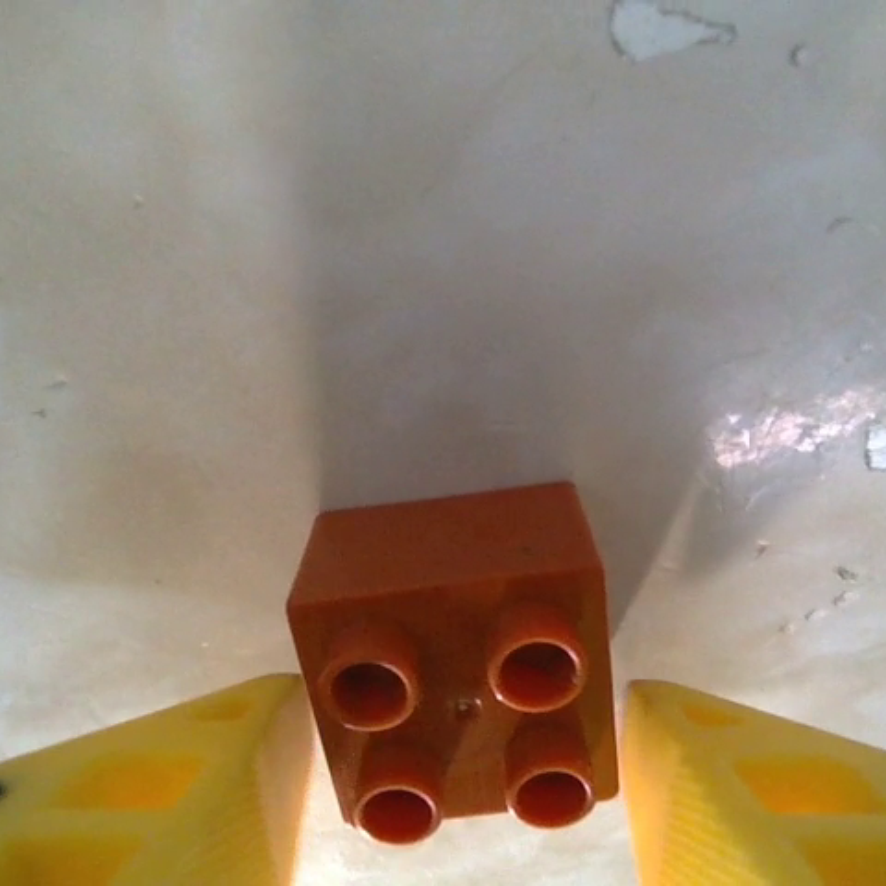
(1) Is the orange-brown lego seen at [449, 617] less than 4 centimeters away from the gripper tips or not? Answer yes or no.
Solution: yes
